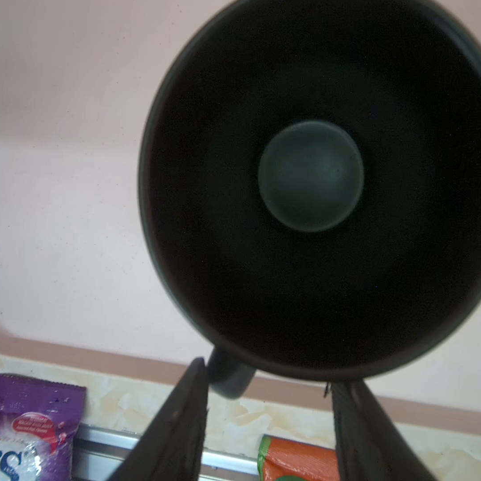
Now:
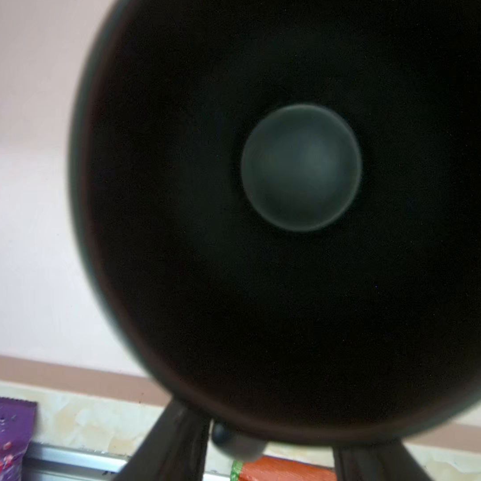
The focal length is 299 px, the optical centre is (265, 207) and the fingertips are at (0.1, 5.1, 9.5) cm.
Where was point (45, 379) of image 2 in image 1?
[95, 365]
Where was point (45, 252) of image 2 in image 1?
[96, 252]
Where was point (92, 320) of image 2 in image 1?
[134, 312]
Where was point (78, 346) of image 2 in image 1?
[122, 336]
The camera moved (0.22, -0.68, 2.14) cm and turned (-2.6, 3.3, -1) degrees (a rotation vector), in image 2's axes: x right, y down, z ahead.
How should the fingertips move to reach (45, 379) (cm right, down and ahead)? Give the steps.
In image 1: (95, 365)
Lens distortion: small
Without the rotation = (95, 365) rotated by (2.6, -3.3, 1) degrees = (73, 350)
Shift in y = 350 - 379 = -29 px
Pixels from centre = 350 - 207 = 143 px
Depth = (focal length * move down - pixels from centre * move ahead) / shift = (299 * (-0.68) - 143 * 2.14) / (-29) = (-203.32 - 306.02) / (-29) = -509.34 / (-29) = 17.6 cm
Right of the camera: about -13.0 cm
Down from the camera: about 9.5 cm
From the fingertips = (right, down, depth) - fingertips = (-13.0, 9.5, 17.6) - (0.1, 5.1, 9.5) = (-13.1, 4.4, 8.1) cm
Between the fingers? no
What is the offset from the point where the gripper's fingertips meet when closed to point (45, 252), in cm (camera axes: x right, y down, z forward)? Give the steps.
In image 1: (96, 252)
Lens distortion: small
Without the rotation = (96, 252) rotated by (2.6, -3.3, 1) degrees = (73, 236)
Shift in x = 73 - 45 = 28 px
Pixels from centre = 73 - 265 = -192 px
Depth = (focal length * move right - pixels from centre * move ahead) / shift = (299 * 0.22 - (-192) * 2.14) / 28 = (65.78 - (-410.88)) / 28 = 476.66 / 28 = 17.0 cm
Right of the camera: about -12.6 cm
Down from the camera: about 2.4 cm
From the fingertips = (right, down, depth) - fingertips = (-12.6, 2.4, 17.0) - (0.1, 5.1, 9.5) = (-12.7, -2.7, 7.5) cm
Between the fingers? no
